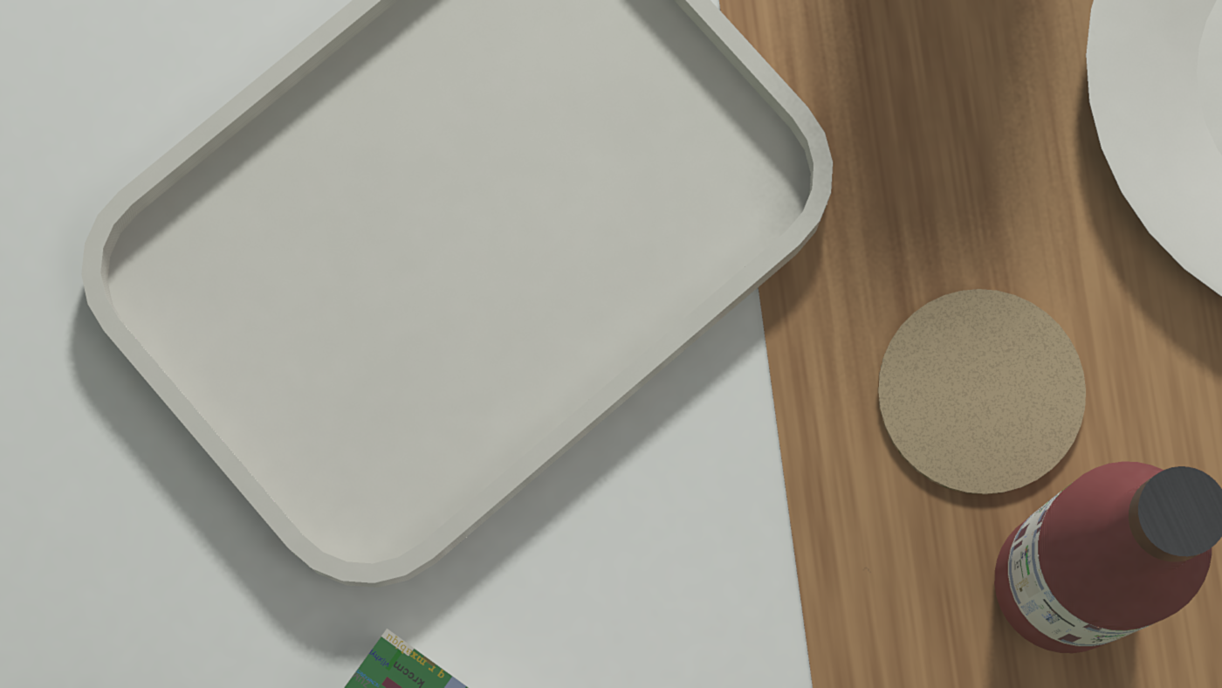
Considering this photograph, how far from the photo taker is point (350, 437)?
1.133 m

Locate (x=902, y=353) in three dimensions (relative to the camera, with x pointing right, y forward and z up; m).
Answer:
(0.122, 1.139, -0.004)

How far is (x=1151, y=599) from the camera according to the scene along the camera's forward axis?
0.966 m

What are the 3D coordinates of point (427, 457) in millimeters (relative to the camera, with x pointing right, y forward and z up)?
(-76, 1132, -47)

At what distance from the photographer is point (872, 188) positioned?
115.7 centimetres

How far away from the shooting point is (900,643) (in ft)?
3.678

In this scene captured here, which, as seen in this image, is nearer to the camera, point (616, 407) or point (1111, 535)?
point (1111, 535)

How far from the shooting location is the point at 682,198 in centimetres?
115.2

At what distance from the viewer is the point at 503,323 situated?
1.142m

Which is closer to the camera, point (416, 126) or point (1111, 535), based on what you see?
point (1111, 535)

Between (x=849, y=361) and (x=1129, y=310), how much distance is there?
0.394 feet

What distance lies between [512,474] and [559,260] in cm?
9.6

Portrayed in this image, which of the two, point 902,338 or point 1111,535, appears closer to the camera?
point 1111,535

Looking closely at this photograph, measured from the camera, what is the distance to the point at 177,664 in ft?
3.674

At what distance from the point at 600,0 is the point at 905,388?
212 mm

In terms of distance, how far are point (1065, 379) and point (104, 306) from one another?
40.1 cm

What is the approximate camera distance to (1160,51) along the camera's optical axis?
1.158 m
